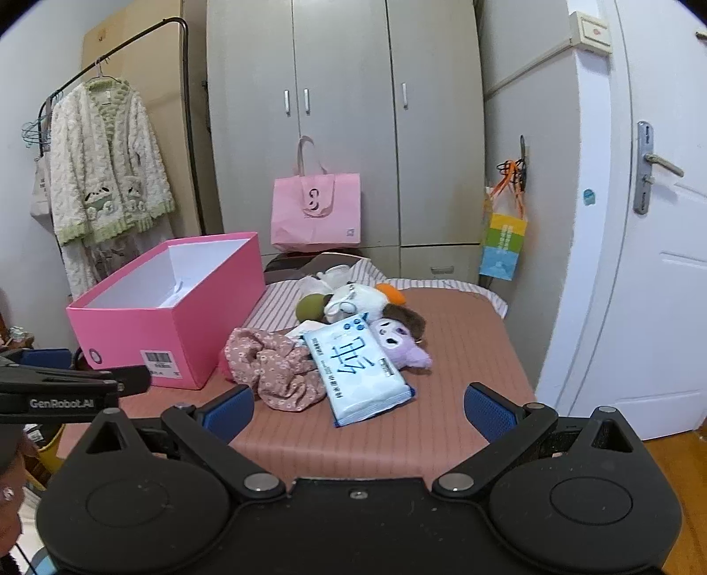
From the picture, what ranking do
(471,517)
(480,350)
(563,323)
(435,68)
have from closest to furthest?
(471,517) → (480,350) → (563,323) → (435,68)

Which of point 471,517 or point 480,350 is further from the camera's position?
point 480,350

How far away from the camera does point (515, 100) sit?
0.800m

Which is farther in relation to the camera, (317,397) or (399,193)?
(399,193)

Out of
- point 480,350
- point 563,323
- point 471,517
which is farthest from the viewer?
point 563,323

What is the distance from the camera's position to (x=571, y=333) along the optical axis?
2.299ft

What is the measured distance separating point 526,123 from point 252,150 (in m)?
0.947

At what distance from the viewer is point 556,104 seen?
565 mm

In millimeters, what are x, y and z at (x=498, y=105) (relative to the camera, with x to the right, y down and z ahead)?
(515, -763, 961)

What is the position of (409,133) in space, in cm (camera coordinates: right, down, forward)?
(18.8, -65.4, 107.2)

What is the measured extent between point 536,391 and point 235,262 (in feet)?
2.646

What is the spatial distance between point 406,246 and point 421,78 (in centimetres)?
67.2

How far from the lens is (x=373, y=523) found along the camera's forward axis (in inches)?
1.81

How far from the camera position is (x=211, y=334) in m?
0.380

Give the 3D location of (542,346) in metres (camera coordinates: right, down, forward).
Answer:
(0.482, 0.088, 0.766)

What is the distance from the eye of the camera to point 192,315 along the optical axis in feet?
1.101

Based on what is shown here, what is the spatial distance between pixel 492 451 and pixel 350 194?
3.603ft

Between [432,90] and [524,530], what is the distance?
4.269 feet

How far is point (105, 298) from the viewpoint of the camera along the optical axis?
0.390 meters

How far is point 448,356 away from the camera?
393mm

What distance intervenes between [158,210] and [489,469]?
1424 millimetres

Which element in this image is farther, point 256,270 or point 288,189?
point 288,189

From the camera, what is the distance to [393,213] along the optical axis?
1212mm
